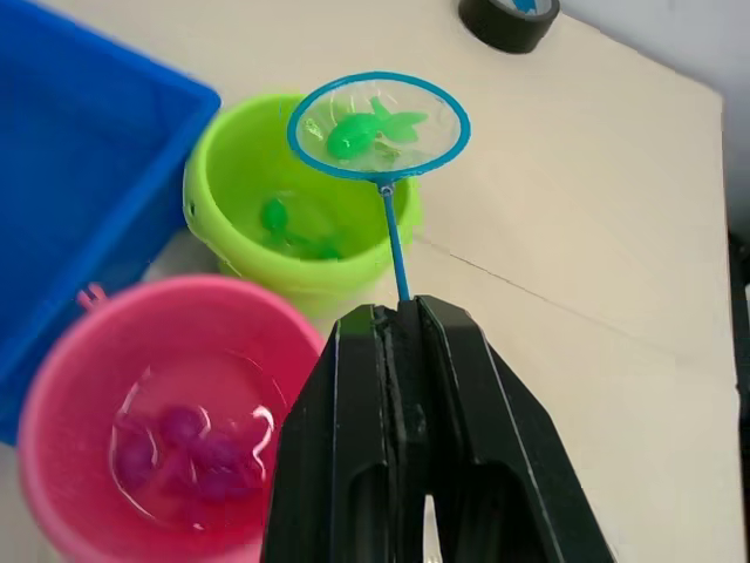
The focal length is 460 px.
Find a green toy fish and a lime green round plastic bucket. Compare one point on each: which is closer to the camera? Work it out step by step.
Green toy fish: pixel (353, 137), depth ≈ 19.7 cm
Lime green round plastic bucket: pixel (230, 163), depth ≈ 24.9 cm
Depths: 19.7 < 24.9
Closer: green toy fish
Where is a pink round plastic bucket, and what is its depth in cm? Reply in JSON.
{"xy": [223, 343], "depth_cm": 22.0}
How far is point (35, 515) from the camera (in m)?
0.136
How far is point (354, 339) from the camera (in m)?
0.071
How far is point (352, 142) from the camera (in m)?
0.196
